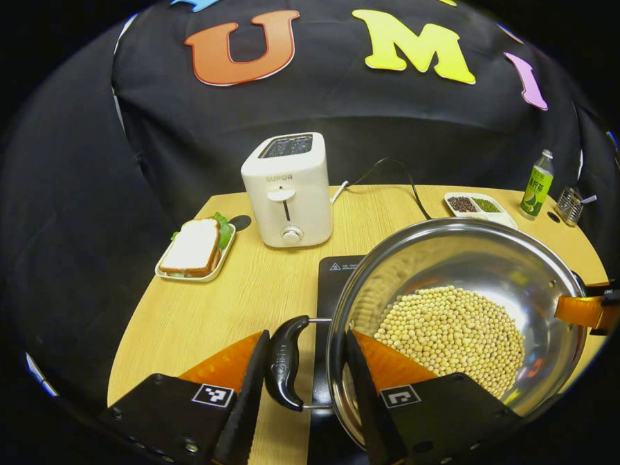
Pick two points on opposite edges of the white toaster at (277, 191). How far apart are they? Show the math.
Actual size ≈ 10.9 cm
Edge pixels: (248, 195), (328, 186)
Apparent size = √((328 − 248)² + (195 − 186)²) = 81 px
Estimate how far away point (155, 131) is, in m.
0.42
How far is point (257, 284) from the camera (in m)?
0.31
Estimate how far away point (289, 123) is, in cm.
46.0
